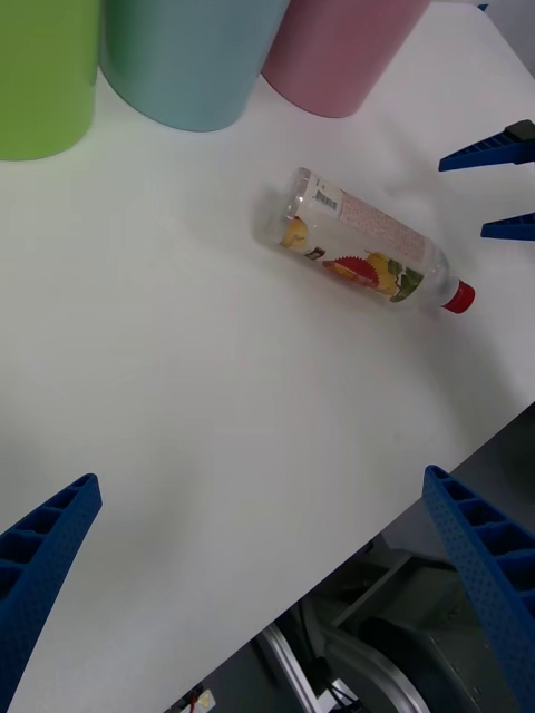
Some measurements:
[request] Which has more distance from the camera: pixel <514, 225> or pixel <226, 575>?
[reply] Pixel <514, 225>.
[request] How far away does pixel <451, 422> sit from the point where this was shot?
[reply] 41.9 cm.
[request] Depth-wise, which is further back, pixel <47, 220> or pixel <343, 182>?
[reply] Pixel <343, 182>.
[request] What is the depth value of pixel <324, 234>?
[reply] 37.4 cm.
[request] Tell me how far into the scene pixel <80, 125> sits, measured from the camera.
[reply] 35.7 cm.
